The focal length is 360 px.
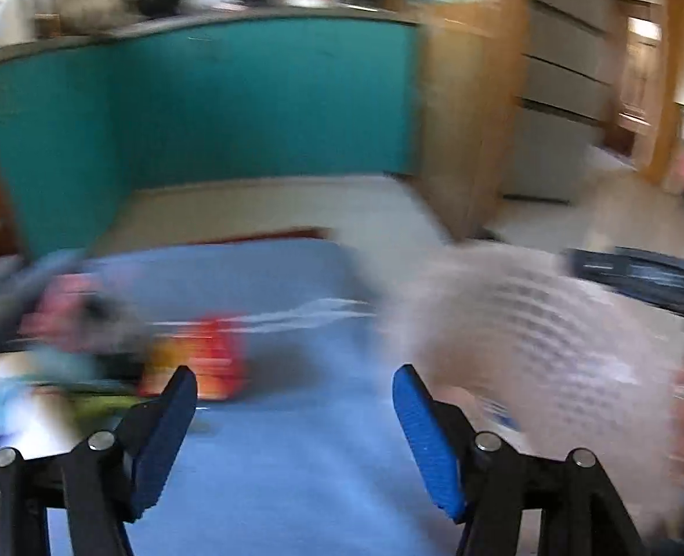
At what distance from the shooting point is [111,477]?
5.6cm

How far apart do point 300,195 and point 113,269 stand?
1205 millimetres

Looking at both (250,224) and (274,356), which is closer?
(274,356)

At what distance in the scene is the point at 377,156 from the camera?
1.56m

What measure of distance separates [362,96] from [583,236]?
3.966ft

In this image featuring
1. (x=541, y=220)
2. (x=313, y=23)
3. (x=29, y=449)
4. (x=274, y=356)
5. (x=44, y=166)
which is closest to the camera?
(x=29, y=449)

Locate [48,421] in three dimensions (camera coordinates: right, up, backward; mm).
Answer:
(-181, -92, -153)

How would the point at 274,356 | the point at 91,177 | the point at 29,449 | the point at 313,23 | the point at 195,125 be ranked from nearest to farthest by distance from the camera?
the point at 29,449 < the point at 274,356 < the point at 91,177 < the point at 313,23 < the point at 195,125

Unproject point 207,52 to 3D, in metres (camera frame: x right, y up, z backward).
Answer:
(-0.499, 0.904, -1.132)

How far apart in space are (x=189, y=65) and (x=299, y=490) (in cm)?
148.9

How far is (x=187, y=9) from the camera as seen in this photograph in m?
1.25

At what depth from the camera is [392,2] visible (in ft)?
4.43

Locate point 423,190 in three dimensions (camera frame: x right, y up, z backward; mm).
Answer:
(359, 376, -1491)

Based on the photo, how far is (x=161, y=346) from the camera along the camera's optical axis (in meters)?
0.23

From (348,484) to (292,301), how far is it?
0.544 feet

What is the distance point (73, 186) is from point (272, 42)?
0.92m

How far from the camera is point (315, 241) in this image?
1.247ft

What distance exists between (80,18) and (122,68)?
422 millimetres

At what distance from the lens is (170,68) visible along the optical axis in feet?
3.71

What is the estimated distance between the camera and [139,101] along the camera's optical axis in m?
1.18

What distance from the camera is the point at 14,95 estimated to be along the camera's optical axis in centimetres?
51.0

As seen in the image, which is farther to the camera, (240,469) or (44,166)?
(44,166)
